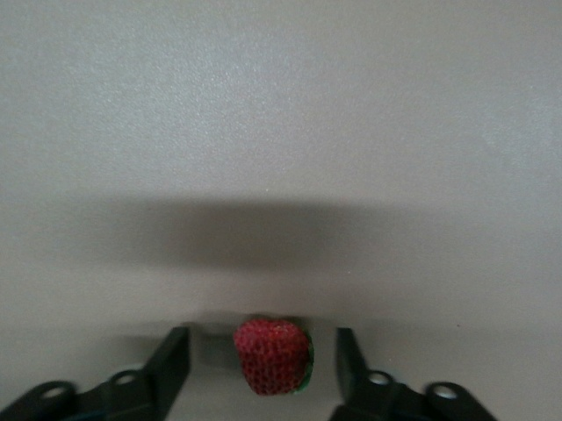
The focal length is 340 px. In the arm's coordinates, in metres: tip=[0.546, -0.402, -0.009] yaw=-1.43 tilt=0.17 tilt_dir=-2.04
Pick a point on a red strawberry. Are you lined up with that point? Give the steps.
Red strawberry: pixel (274, 348)
Going straight down, the gripper lands at: (262, 342)
Gap right in the image: about 0.003 m
Gap up in the image: about 0.009 m
Image right, in the arm's axes = (cos(yaw), sin(yaw)) = (cos(-1.43), sin(-1.43)) = (0.140, -0.990)
Image up, in the arm's axes = (-sin(yaw), cos(yaw)) = (0.990, 0.140)
Move = gap right * image right + gap up * image up = 0.003 * (0.140, -0.990) + 0.009 * (0.990, 0.140) = (0.009, -0.002) m
Target = tip + move = (0.546, -0.402) + (0.009, -0.002) = (0.555, -0.404) m
Length of the move = sqrt(0.009^2 + (-0.002)^2) = 0.009 m
Lined up (within 0.02 m)? 0.009 < 0.02, so yes
